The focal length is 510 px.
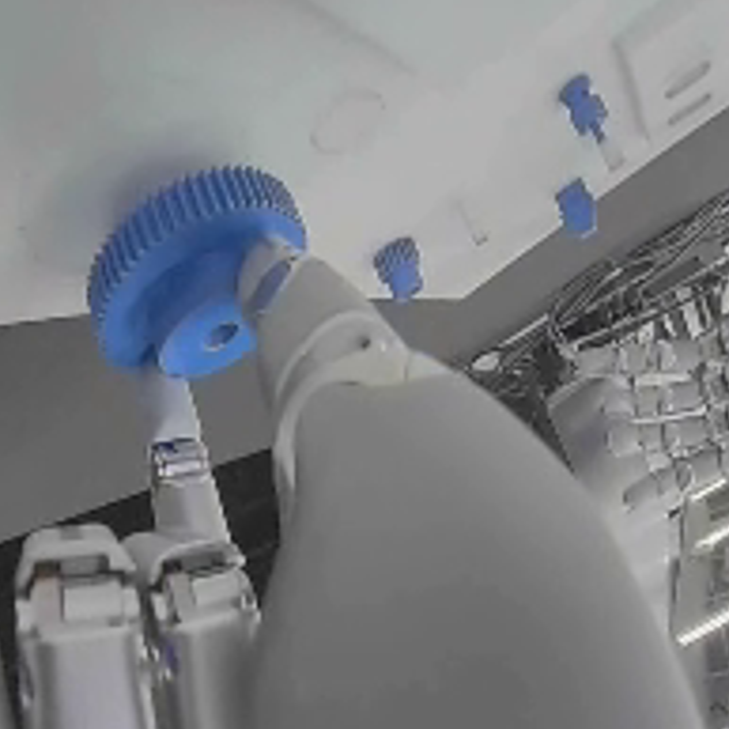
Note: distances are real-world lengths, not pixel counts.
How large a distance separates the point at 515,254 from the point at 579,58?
195 millimetres

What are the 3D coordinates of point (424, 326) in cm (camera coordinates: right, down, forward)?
(5.1, -2.6, 43.2)

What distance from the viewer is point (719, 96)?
0.225 metres

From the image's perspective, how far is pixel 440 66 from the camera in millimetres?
123

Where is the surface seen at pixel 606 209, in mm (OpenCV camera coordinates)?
(192, -103, 383)

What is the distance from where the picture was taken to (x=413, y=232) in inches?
9.46

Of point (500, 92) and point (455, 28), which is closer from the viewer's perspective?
point (455, 28)

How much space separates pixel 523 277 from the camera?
0.454 meters

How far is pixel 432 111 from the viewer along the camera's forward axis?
0.528ft

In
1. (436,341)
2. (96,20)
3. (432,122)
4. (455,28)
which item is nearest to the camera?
(96,20)

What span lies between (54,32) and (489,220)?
0.765 feet

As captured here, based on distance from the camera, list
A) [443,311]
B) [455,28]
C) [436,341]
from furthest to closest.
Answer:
1. [436,341]
2. [443,311]
3. [455,28]

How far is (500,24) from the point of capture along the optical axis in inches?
4.66

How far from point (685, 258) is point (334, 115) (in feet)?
2.251

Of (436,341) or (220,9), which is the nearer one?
(220,9)

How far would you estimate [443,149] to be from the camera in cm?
18.6

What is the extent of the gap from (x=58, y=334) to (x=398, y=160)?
0.130 m

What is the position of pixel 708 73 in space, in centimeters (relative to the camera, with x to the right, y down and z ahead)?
(15.7, -11.1, 19.7)

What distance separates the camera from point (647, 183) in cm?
37.1

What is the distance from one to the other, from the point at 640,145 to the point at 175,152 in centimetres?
26.0

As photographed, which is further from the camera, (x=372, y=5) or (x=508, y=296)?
(x=508, y=296)

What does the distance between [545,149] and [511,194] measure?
0.107 feet

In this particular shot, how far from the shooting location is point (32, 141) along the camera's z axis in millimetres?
92
